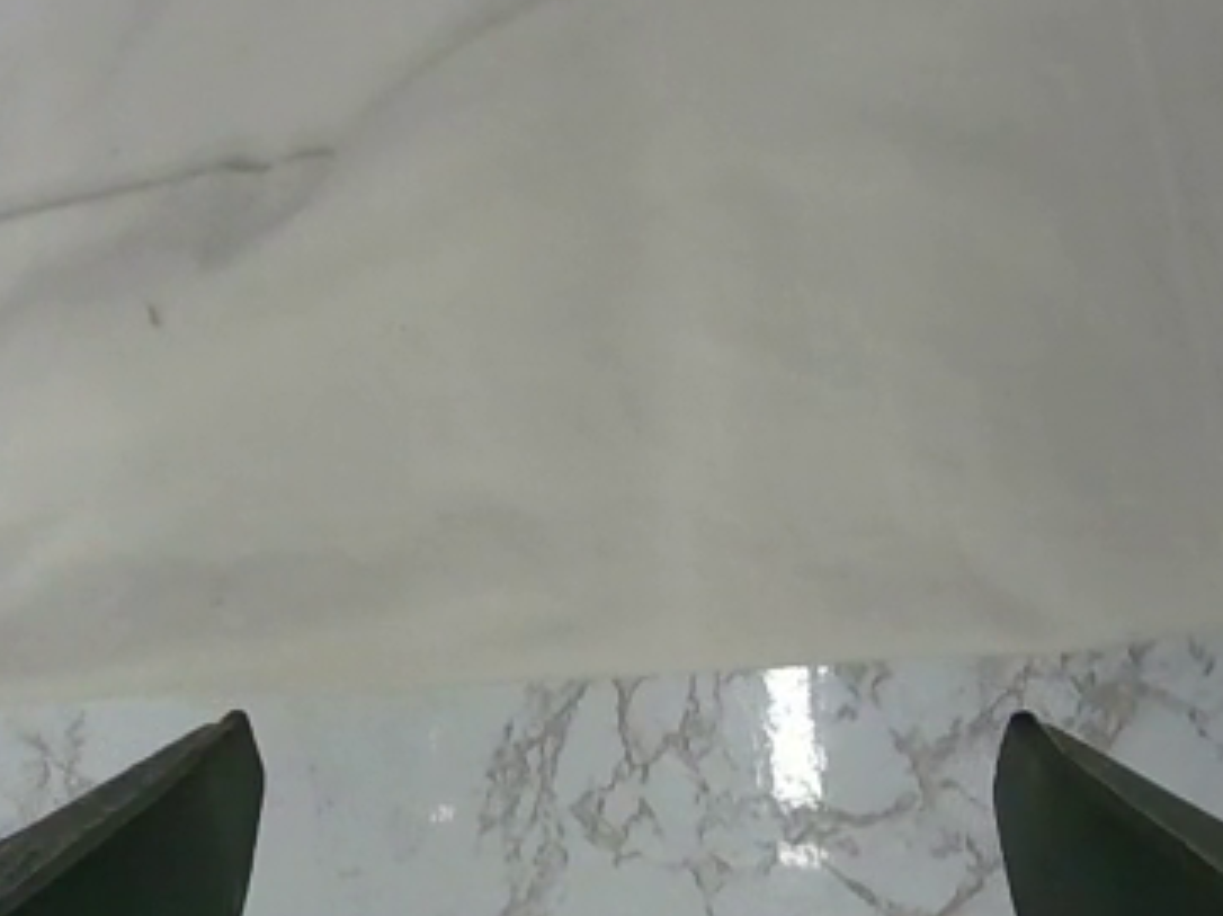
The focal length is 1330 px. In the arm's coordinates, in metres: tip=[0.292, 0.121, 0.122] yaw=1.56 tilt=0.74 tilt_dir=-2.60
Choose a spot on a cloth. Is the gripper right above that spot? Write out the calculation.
Cloth: pixel (207, 221)
Going straight down, the gripper lands at: (889, 544)
Offset right in the picture ≈ -0.156 m
Offset up in the picture ≈ 0.060 m
Picture right, in the arm's axes = (cos(yaw), sin(yaw)) = (cos(1.56), sin(1.56)) = (0.011, 1.000)
Picture up, in the arm's axes = (-sin(yaw), cos(yaw)) = (-1.000, 0.011)
Move = offset right · picture right + offset up · picture up = -0.156 · (0.011, 1.000) + 0.060 · (-1.000, 0.011) = (-0.062, -0.155) m
Target = tip + move = (0.292, 0.121) + (-0.062, -0.155) = (0.230, -0.034) m
Distance to move = √((-0.062)² + (-0.155)²) = 0.167 m
Lined up (within 0.02 m)? 0.167 ≥ 0.02, so no
